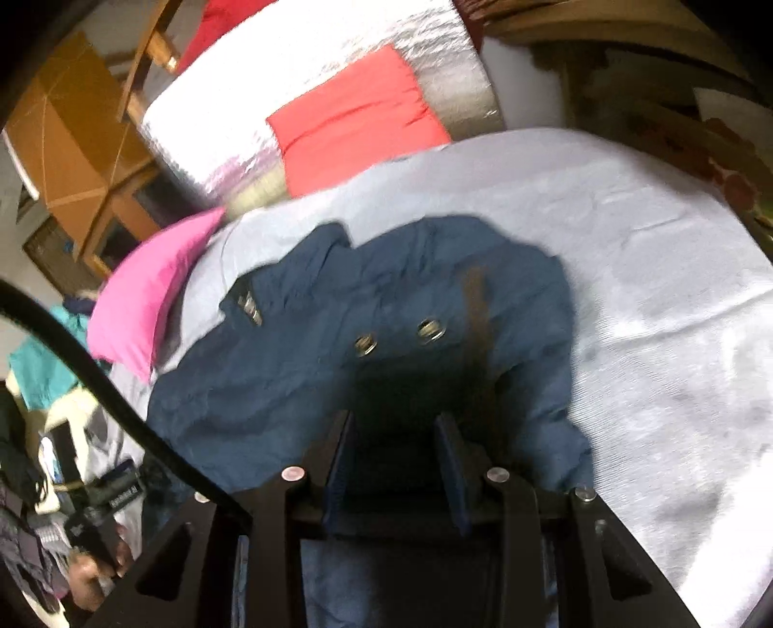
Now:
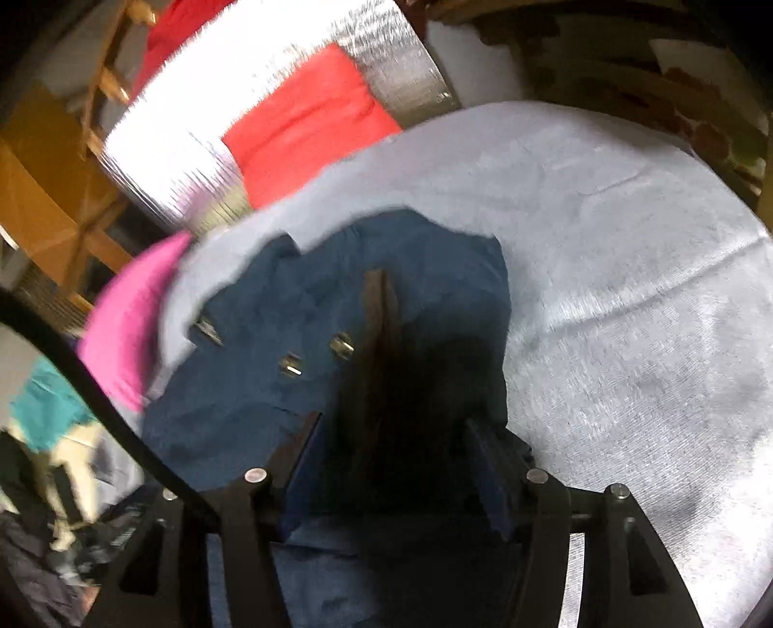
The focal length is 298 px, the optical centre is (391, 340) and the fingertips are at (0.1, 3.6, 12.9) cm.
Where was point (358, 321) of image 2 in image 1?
[446, 314]
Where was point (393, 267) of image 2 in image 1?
[477, 268]
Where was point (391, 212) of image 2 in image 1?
[460, 216]
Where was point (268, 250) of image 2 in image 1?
[322, 234]
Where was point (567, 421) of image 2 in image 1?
[616, 425]
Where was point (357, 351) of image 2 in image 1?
[446, 338]
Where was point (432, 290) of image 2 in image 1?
[511, 294]
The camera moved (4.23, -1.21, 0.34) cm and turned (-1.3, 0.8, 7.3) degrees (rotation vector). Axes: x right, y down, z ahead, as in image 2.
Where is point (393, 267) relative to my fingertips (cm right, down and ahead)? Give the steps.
Same point in image 1: (477, 268)
Lens distortion: small
Corrected for the turn = (477, 268) rotated by (1.3, -0.8, -7.3) degrees = (463, 251)
Parallax in x = 463 - 393 = 70 px
Pixels from centre = 463 - 391 = 72 px
Depth = (focal length * move right - pixels from centre * move ahead) / parallax = (298 * 4.23 - 72 * 0.34) / 70 = (1260.54 - 24.48) / 70 = 1236.06 / 70 = 17.7 cm
Right of the camera = (x - centre x) * depth / focal length = (393 - 391) * 17.7 / 298 = 0.1 cm
Down from the camera = (y - centre y) * depth / focal length = (267 - 340) * 17.7 / 298 = -4.3 cm
From the fingertips = (right, down, depth) - fingertips = (0.1, -4.3, 17.7) - (0.1, 3.6, 12.9) = (0.0, -7.9, 4.8) cm
Between the fingers? no
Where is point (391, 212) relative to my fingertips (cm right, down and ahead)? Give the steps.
Same point in image 1: (460, 216)
Lens distortion: too large to triangulate
Estimated depth ~ 21.4 cm
Right of the camera ~ 0.0 cm
Down from the camera ~ -9.8 cm
From the fingertips = (right, down, depth) - fingertips = (0.0, -9.8, 21.4) - (0.1, 3.6, 12.9) = (-0.1, -13.4, 8.5) cm
Between the fingers? no
